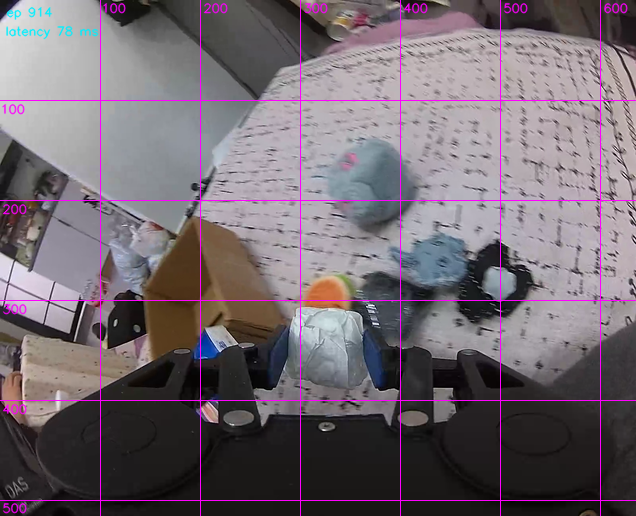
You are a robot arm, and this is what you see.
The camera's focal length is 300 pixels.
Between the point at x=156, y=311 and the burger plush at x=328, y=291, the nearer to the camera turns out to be the burger plush at x=328, y=291.
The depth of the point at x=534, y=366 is 17.9 cm.
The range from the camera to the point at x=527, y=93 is 25.7 cm.
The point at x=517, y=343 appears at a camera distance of 19.4 cm.
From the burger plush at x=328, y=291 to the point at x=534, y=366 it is 19.6 cm.
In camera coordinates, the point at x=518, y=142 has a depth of 24.7 cm.
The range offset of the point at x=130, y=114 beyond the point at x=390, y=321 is 82.0 cm.
